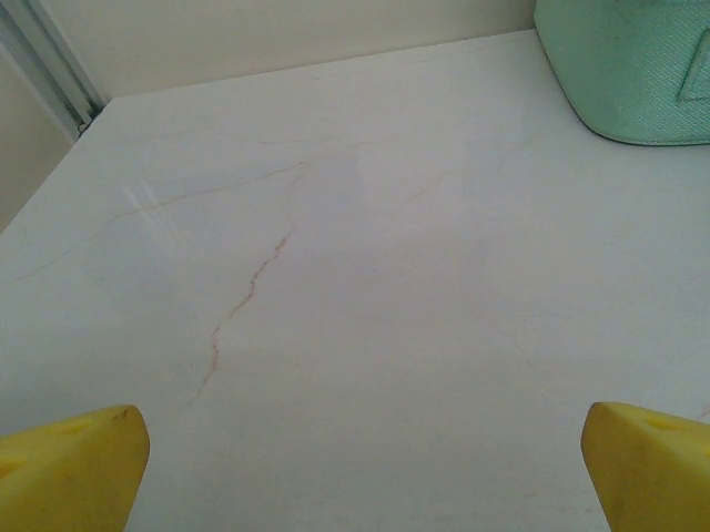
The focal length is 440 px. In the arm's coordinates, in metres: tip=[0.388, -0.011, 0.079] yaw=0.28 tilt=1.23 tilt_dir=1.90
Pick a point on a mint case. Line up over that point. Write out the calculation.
Mint case: pixel (634, 67)
Spot straight below the gripper: (392, 514)
Gap right in the image ≈ 0.137 m
Gap up in the image ≈ 0.180 m
Image right, in the arm's axes = (cos(yaw), sin(yaw)) = (cos(0.28), sin(0.28)) = (0.961, 0.276)
Image up, in the arm's axes = (-sin(yaw), cos(yaw)) = (-0.276, 0.961)
Move = gap right · image right + gap up · image up = 0.137 · (0.961, 0.276) + 0.180 · (-0.276, 0.961) = (0.082, 0.211) m
Target = tip + move = (0.388, -0.011) + (0.082, 0.211) = (0.470, 0.200) m
Distance to move = √(0.082² + 0.211²) = 0.226 m
Already lined up (within 0.02 m)? 0.226 ≥ 0.02, so no
